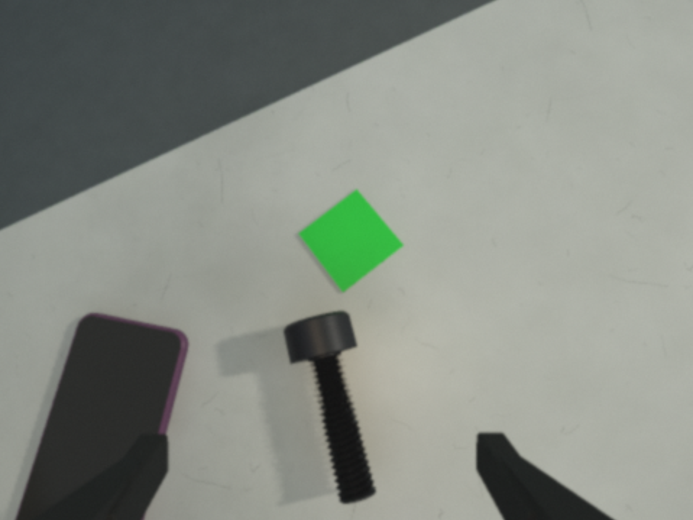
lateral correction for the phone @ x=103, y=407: left
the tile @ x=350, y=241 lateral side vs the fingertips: right
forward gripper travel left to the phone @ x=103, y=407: 12.6 centimeters
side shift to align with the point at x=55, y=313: left 17.4 centimeters
